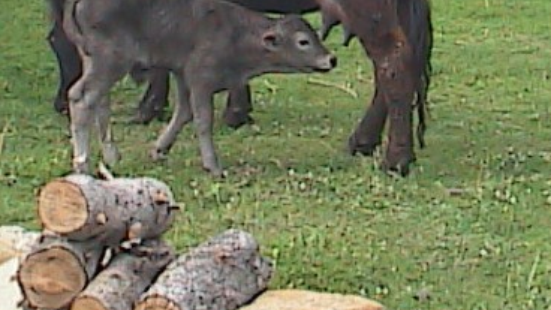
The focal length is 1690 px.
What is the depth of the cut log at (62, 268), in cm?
524.2
